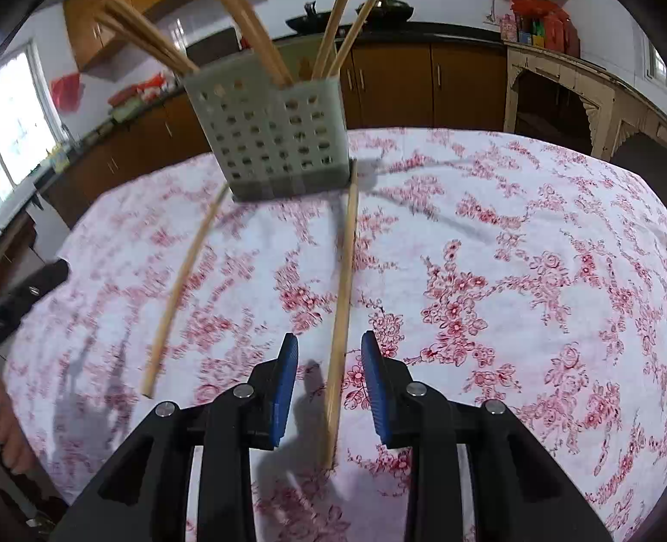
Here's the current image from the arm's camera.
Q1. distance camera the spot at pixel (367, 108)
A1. 1.170 metres

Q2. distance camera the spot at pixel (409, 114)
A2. 1.163 metres

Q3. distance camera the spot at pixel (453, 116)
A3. 1.123 metres

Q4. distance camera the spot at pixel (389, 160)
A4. 0.268 metres

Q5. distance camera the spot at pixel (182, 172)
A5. 0.363 metres

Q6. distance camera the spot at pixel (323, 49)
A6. 0.170 metres

